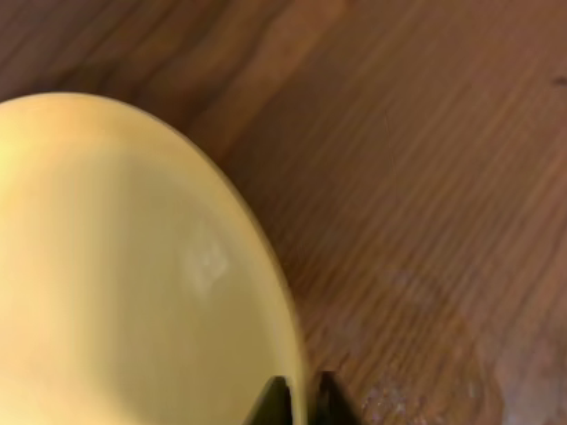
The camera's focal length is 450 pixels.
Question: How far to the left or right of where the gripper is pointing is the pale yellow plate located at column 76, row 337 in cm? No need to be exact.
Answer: left by 7

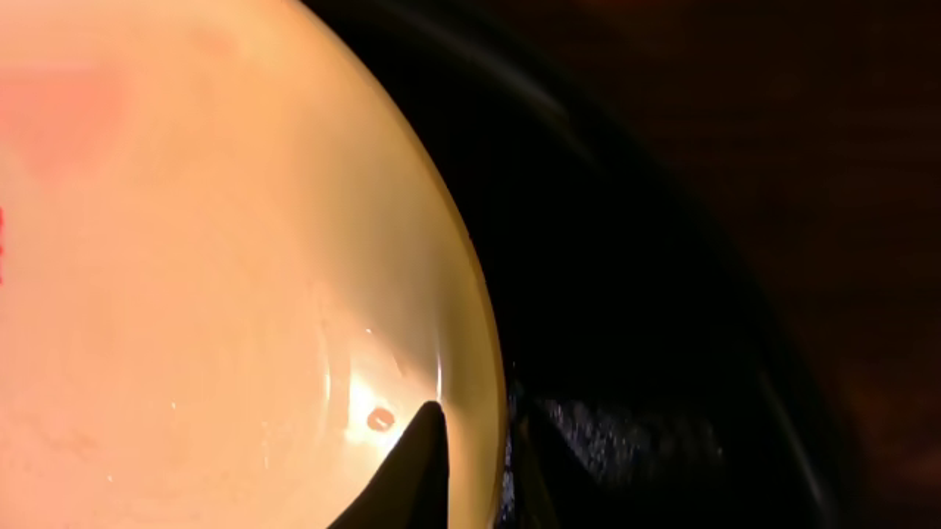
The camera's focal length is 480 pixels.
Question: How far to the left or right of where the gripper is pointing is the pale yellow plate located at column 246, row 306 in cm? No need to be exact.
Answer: left by 5

